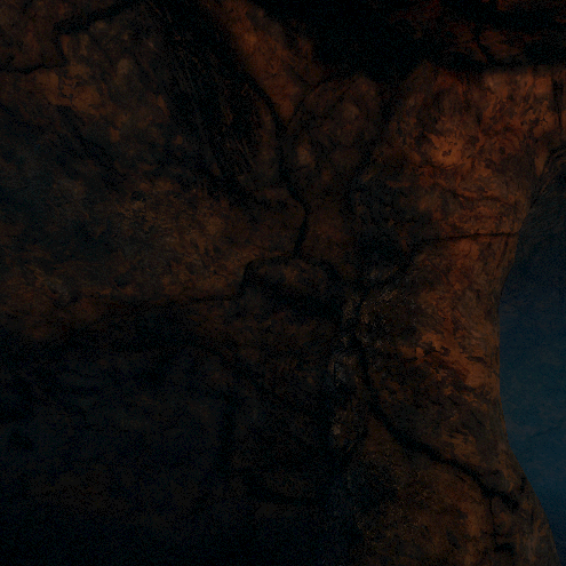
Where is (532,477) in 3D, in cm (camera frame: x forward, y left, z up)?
(950, -709, -553)

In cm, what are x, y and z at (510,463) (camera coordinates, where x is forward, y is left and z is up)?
(291, -197, -156)

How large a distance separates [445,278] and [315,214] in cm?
173

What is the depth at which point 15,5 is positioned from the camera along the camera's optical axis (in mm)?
3584

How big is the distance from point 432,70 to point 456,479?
353 cm

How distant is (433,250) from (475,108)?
1.35 m

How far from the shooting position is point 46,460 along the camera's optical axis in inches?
139

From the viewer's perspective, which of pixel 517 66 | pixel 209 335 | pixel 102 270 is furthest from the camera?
pixel 209 335

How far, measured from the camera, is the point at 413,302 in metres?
3.37

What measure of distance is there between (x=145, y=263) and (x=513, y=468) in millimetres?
4096

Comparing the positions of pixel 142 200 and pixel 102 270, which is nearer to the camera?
pixel 102 270

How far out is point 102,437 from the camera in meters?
3.70

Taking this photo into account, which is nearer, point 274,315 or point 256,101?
point 256,101

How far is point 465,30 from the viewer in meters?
3.04

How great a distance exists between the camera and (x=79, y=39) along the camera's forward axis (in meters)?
3.77

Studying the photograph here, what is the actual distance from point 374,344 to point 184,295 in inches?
82.7

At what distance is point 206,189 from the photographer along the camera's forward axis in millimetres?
4297

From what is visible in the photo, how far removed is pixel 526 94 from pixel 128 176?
4.08 meters

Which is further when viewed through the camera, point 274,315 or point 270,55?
point 274,315

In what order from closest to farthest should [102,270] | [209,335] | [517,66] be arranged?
[517,66] → [102,270] → [209,335]

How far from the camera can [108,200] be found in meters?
4.39

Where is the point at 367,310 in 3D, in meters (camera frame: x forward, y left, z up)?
(3.89, -0.92, -0.31)

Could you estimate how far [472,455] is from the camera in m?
2.80
